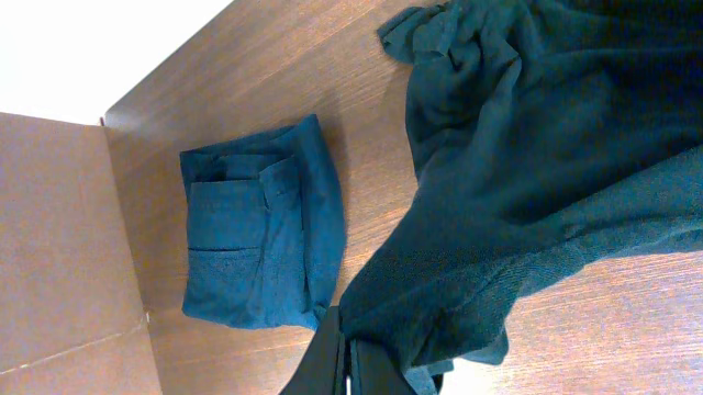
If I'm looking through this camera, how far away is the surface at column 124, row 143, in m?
Depth: 0.69 metres.
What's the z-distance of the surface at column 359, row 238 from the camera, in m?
0.45 metres.
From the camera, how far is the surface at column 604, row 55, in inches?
12 inches from the camera.
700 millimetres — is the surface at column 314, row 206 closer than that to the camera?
yes
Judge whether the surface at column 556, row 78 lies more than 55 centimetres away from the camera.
no
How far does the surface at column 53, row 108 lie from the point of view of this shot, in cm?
64 centimetres from the camera.
